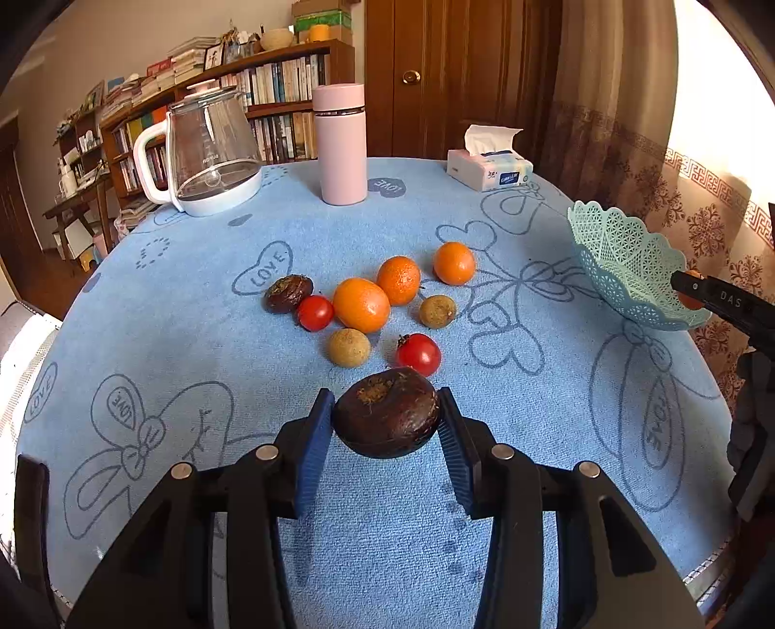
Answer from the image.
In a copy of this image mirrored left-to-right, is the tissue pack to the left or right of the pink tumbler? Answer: left
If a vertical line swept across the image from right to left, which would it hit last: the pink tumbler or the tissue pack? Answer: the pink tumbler
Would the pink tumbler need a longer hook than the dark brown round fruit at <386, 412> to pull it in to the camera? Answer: yes
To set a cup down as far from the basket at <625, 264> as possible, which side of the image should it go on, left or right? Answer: left
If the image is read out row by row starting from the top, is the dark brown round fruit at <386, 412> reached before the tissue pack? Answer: no
